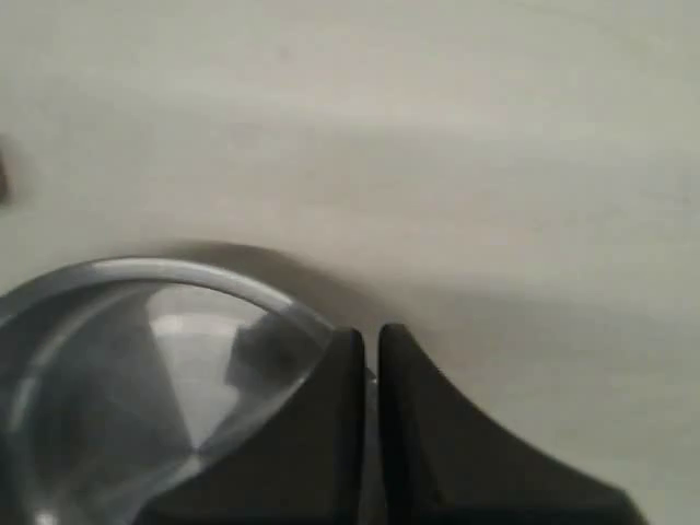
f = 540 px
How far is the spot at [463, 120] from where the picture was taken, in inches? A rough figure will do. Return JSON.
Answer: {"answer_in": 8}
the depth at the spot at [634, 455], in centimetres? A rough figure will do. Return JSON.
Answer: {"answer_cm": 22}
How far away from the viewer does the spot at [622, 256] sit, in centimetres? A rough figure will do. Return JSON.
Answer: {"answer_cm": 21}
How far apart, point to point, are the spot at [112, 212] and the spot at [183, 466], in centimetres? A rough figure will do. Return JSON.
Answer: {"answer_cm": 11}
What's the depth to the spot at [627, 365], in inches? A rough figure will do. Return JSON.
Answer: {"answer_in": 8}
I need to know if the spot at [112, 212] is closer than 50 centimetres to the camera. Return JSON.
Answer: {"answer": true}
